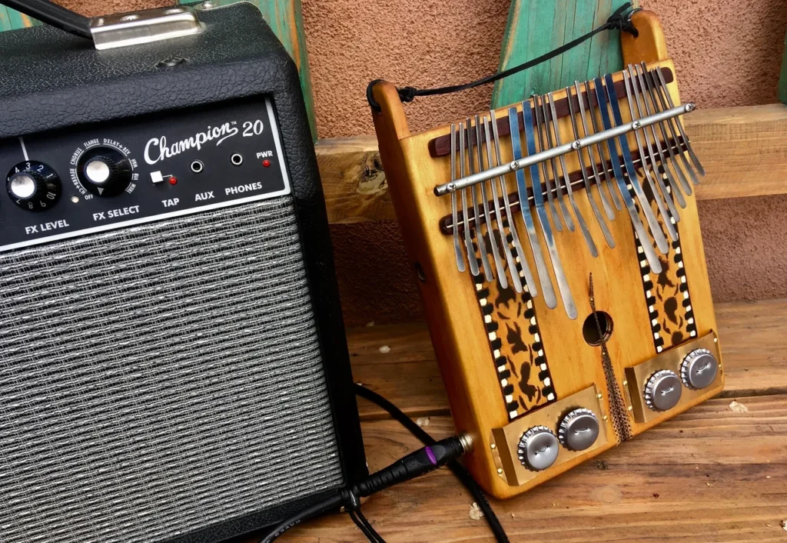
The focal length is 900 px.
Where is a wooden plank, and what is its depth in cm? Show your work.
Position in the image: (353, 180)
Endpoints: (337, 138), (370, 220)
Span in the image = sqrt((370 - 337)^2 + (220 - 138)^2) = 88 px
Actual span ≈ 7.4 cm
Distance from the camera = focal length * actual span / span in the image = 900 * 7.4 / 88 = 75.7 cm
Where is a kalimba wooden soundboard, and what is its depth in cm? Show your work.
Position in the image: (561, 263)
Endpoints: (561, 90), (561, 472)
Span in the image = 472 - 90 = 382 px
Actual span ≈ 27.2 cm
Distance from the camera = focal length * actual span / span in the image = 900 * 27.2 / 382 = 64.1 cm
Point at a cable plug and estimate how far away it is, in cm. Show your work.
Position in the image: (414, 465)
Endpoints: (355, 492), (468, 440)
Span in the image = sqrt((468 - 355)^2 + (492 - 440)^2) = 124 px
Actual span ≈ 9.0 cm
Distance from the camera = focal length * actual span / span in the image = 900 * 9.0 / 124 = 65.3 cm
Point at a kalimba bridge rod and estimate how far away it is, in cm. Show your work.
Position in the image: (562, 150)
Endpoints: (434, 192), (694, 104)
Span in the image = sqrt((694 - 434)^2 + (192 - 104)^2) = 274 px
Actual span ≈ 18.5 cm
Distance from the camera = focal length * actual span / span in the image = 900 * 18.5 / 274 = 60.8 cm
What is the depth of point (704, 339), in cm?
70.3
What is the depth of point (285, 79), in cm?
51.5
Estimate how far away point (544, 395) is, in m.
0.649
